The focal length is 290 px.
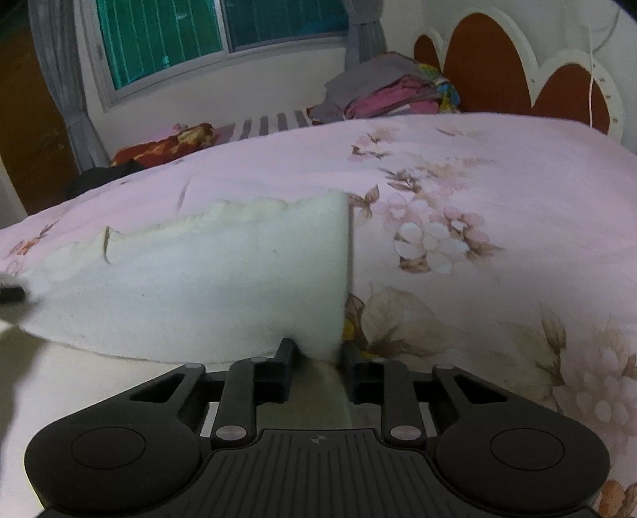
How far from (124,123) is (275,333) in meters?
2.05

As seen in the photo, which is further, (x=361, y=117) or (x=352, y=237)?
(x=361, y=117)

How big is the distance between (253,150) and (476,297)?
1.115 ft

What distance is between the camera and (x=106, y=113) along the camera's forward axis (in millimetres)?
1358

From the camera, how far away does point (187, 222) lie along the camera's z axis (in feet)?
0.87

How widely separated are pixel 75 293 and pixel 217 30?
1.83 metres

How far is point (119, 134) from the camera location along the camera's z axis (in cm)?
147.5

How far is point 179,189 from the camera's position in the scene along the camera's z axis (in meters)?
0.33

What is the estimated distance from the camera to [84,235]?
0.29m

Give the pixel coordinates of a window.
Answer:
(198, 36)

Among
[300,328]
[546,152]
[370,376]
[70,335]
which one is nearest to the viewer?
[370,376]

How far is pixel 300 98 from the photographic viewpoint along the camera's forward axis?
1584 mm

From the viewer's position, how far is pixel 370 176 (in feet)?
0.96

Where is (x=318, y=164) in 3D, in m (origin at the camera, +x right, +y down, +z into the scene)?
(0.003, -0.126, 0.326)

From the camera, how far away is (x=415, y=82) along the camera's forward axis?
99.9 centimetres

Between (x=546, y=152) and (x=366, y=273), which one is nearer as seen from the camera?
(x=366, y=273)

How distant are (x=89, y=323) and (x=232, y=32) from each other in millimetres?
1856

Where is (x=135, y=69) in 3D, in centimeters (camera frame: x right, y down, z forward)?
(-113.6, -129.3, 127.1)
